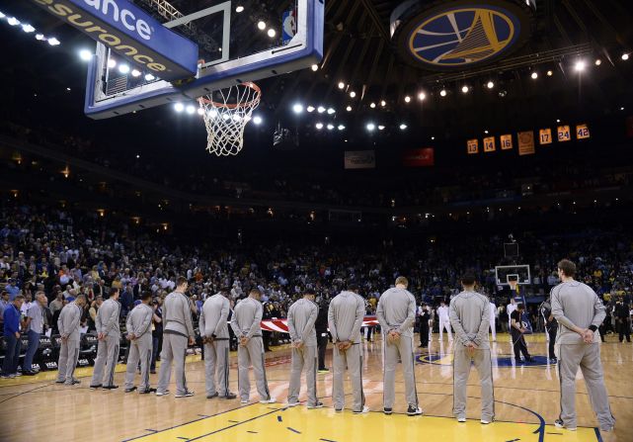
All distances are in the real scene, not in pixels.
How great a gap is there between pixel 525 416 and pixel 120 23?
677cm

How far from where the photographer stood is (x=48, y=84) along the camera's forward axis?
84.4ft

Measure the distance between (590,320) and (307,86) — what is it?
20027 millimetres

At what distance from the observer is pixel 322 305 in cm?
1222

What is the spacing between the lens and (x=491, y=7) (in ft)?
42.1

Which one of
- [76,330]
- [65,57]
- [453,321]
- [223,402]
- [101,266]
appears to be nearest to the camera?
[453,321]

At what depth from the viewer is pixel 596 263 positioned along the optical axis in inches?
1073

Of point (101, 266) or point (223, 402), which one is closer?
point (223, 402)

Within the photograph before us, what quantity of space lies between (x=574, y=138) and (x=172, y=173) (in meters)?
26.8

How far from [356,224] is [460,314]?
3017 centimetres

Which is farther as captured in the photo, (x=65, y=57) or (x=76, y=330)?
(x=65, y=57)

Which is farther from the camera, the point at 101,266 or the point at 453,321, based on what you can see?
the point at 101,266

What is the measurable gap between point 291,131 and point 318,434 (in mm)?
25881

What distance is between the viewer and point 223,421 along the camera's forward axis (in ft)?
21.3

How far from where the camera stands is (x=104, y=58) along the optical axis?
6.68 metres

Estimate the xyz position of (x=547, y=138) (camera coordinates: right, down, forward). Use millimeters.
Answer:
(15270, -5416, 32406)

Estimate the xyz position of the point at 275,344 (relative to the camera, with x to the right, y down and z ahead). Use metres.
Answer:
(-1.59, 4.72, 18.77)

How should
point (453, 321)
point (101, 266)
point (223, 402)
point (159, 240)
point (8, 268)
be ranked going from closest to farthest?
point (453, 321) < point (223, 402) < point (8, 268) < point (101, 266) < point (159, 240)

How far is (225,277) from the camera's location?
24188mm

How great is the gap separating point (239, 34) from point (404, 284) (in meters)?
7.80

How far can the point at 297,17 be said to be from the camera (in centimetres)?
530

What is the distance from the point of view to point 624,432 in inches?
220

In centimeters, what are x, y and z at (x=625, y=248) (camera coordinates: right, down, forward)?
(1772, 158, 2811)
